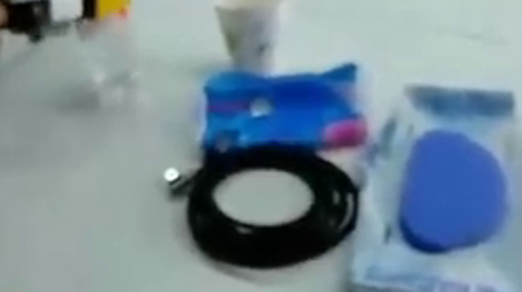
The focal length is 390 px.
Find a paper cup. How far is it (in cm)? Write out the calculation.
Location: (252, 12)
Endpoints: (218, 23), (279, 33)
Size in the image = √((279 − 218)² + (33 − 23)²) = 62 px
Real size ≈ 5.9 cm
Depth = focal length × real size ÷ size in the image = 390 × 5.9 ÷ 62 = 37.1 cm
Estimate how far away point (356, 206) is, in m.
0.24
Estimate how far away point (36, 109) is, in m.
0.43
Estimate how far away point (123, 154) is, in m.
0.33
